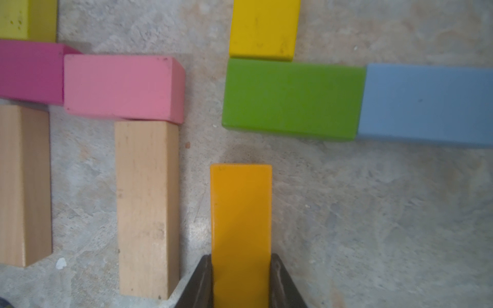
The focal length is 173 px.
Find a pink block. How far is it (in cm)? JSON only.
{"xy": [122, 87], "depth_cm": 8.9}
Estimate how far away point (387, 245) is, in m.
0.092
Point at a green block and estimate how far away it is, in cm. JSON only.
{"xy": [292, 98], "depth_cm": 7.9}
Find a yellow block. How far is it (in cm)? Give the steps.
Pixel: (262, 26)
Edge pixels: (231, 26), (297, 30)
Size in the image = √((297 − 231)² + (30 − 26)²) = 66 px
Physical size ≈ 3.0 cm
Depth = focal length × physical size / size in the image = 173 × 3.0 / 66 = 7.9 cm
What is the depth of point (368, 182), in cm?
9.1
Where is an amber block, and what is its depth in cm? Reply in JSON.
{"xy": [240, 203], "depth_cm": 8.0}
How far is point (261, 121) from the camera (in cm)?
8.1
